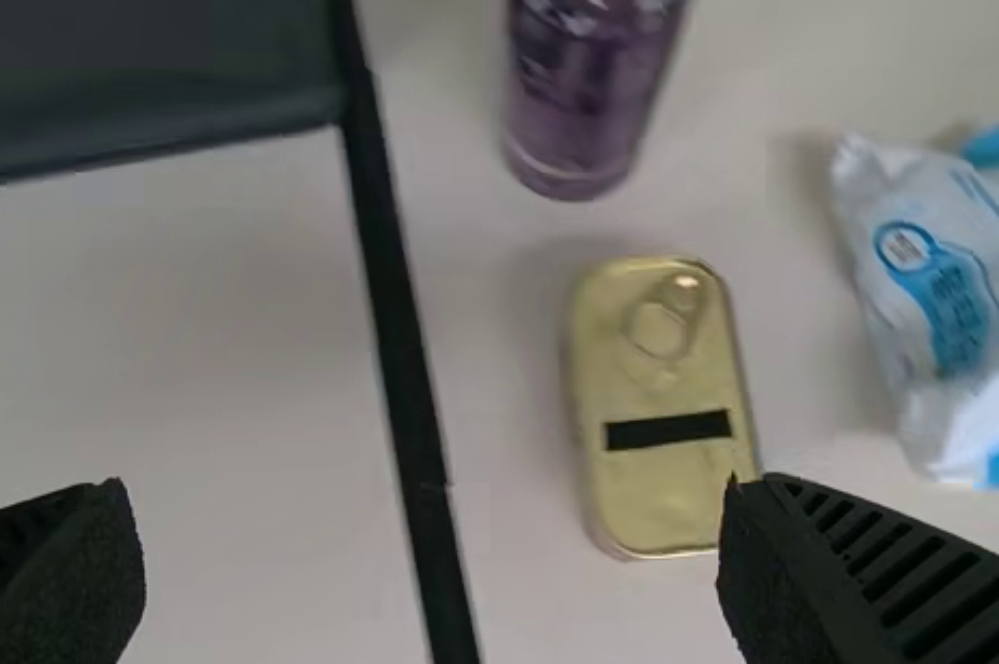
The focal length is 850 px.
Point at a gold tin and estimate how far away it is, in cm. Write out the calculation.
Location: (654, 384)
Edges: (636, 259), (682, 553)
Size in pixels = √((682 − 636)² + (553 − 259)²) = 298 px
Real size ≈ 10.1 cm
Depth = focal length × real size / size in pixels = 850 × 10.1 / 298 = 28.8 cm
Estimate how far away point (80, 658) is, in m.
0.098
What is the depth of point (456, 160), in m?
0.347
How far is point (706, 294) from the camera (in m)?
0.288
